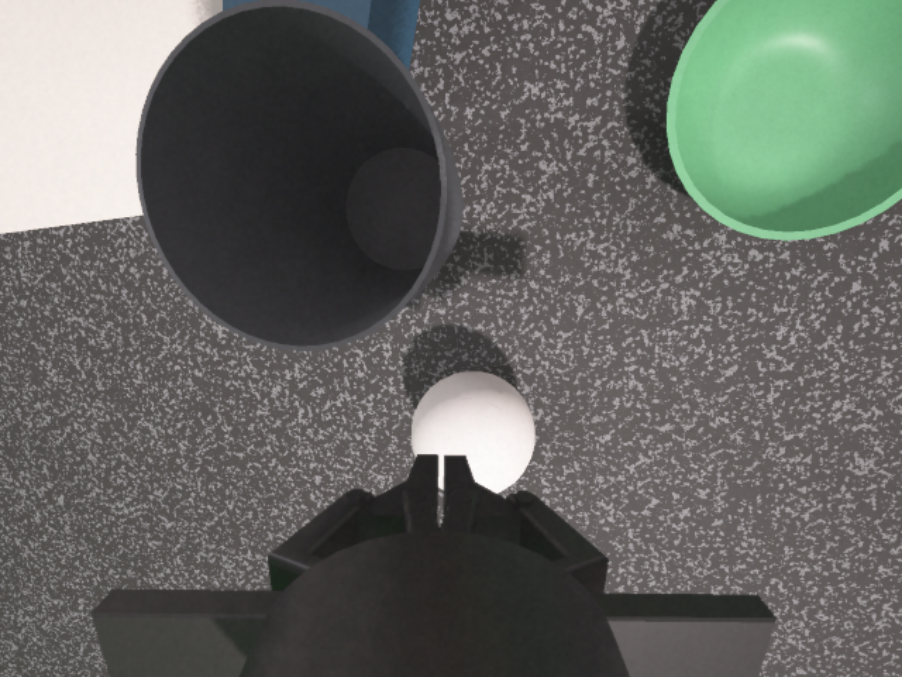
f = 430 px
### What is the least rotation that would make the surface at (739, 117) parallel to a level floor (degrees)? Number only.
0

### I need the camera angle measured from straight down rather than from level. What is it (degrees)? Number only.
17

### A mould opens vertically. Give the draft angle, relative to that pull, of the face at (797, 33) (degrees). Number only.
58

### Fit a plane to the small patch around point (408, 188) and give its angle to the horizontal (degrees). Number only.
0

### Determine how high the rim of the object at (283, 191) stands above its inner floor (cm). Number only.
11

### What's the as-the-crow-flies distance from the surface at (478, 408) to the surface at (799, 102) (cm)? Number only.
18

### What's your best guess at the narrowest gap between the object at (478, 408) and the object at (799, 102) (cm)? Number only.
10

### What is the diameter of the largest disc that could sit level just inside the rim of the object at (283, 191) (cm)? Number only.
8

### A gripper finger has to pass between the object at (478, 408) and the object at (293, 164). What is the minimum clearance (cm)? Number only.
4

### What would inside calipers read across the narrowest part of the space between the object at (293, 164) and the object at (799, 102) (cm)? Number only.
8

